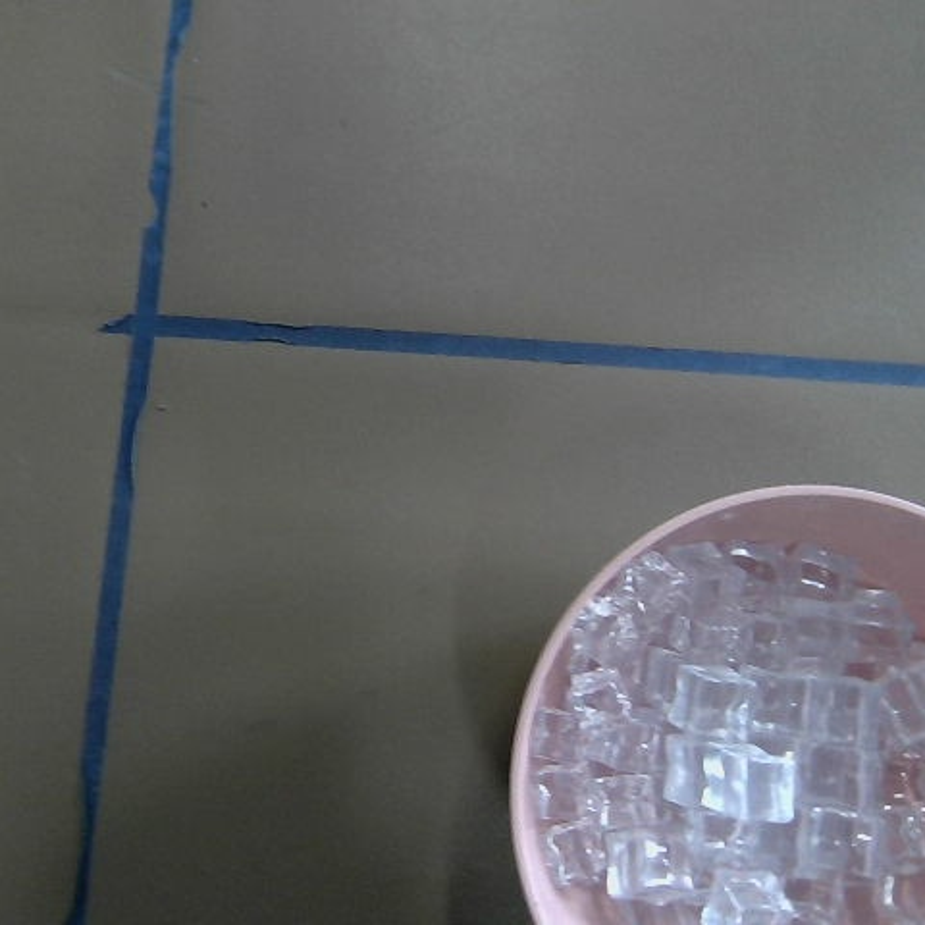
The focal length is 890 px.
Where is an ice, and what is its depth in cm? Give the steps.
Position in the image: (713, 694)
Opposite edges: (675, 696), (747, 705)
Apparent span = √((747 − 675)² + (705 − 696)²) = 73 px
True span ≈ 2.6 cm
Depth = focal length × true span ÷ apparent span = 890 × 2.6 ÷ 73 = 31.7 cm
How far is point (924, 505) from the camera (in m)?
0.40
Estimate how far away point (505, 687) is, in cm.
38.4
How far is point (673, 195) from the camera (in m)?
0.41
